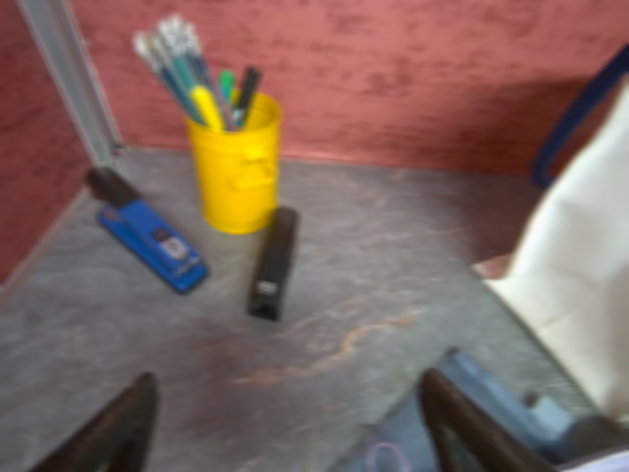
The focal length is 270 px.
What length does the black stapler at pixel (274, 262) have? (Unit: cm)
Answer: 10.4 cm.
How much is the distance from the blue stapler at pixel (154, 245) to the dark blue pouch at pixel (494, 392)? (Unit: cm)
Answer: 30.9 cm.
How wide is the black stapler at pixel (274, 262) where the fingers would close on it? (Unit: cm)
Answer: 3.0 cm.
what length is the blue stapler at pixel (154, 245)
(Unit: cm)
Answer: 15.1 cm.
